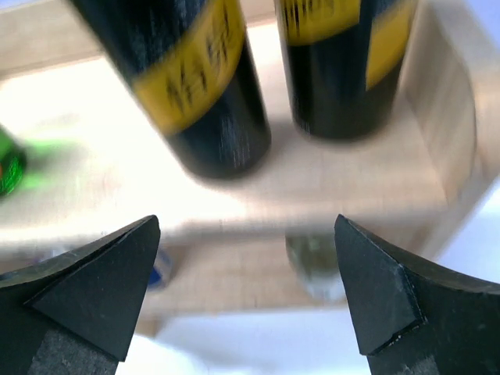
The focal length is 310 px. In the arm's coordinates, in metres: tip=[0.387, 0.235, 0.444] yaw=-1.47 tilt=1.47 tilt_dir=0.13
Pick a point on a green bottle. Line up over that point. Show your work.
Green bottle: at (12, 160)
Going straight down, the gripper lands at: (253, 238)
Error right in the picture ≈ -0.163 m
Error up in the picture ≈ 0.060 m
Picture right, in the arm's axes = (cos(yaw), sin(yaw)) = (cos(-1.47), sin(-1.47)) = (0.101, -0.995)
Picture up, in the arm's axes = (-sin(yaw), cos(yaw)) = (0.995, 0.101)
Move = error right × picture right + error up × picture up = -0.163 × (0.101, -0.995) + 0.060 × (0.995, 0.101) = (0.043, 0.168) m
Goal = tip + move = (0.387, 0.235) + (0.043, 0.168) = (0.430, 0.403) m
Distance to move = √(0.043² + 0.168²) = 0.173 m
Lined up before moving (within 0.02 m)? 0.173 ≥ 0.02, so no
